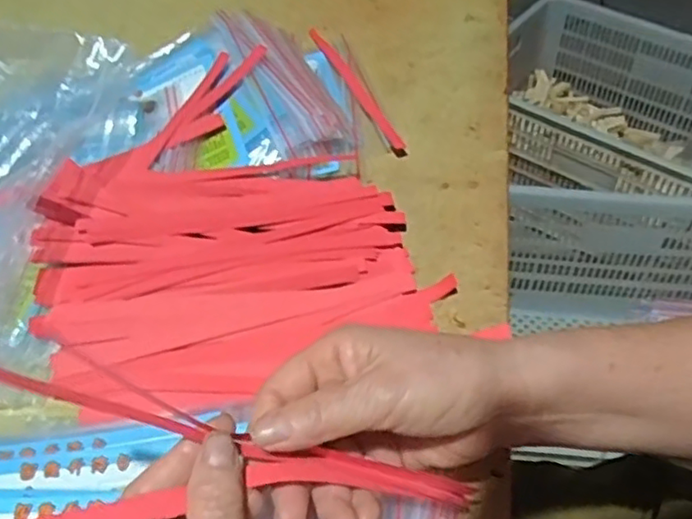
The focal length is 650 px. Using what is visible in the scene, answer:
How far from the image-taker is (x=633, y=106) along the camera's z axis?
4.918ft

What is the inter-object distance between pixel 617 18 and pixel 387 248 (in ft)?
3.873

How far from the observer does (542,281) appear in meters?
1.262

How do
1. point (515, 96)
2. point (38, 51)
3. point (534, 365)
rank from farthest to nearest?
point (515, 96)
point (38, 51)
point (534, 365)

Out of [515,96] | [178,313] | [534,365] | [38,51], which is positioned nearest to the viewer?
[534,365]

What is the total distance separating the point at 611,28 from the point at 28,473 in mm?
1400

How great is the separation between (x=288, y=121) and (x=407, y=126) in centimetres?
10.2

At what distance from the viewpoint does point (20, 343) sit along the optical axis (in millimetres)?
431

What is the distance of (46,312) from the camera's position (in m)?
0.434

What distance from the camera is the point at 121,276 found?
442mm

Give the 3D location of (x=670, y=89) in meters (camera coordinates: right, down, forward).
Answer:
(0.719, -0.378, 1.414)

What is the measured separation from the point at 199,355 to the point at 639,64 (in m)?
1.325

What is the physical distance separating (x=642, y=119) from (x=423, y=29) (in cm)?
108.2

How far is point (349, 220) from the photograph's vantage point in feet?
1.525

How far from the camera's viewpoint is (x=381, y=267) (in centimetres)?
44.8

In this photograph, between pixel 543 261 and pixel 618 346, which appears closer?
pixel 618 346

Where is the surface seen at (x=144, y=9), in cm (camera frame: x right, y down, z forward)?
(-21.3, -26.4, 69.4)

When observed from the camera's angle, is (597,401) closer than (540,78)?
Yes

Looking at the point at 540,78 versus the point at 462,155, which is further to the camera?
the point at 540,78

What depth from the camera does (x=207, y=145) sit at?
0.515m

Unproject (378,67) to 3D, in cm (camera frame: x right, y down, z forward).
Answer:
(2.9, -17.6, 59.5)

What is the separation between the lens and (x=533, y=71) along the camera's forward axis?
5.048ft

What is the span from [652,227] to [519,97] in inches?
21.21
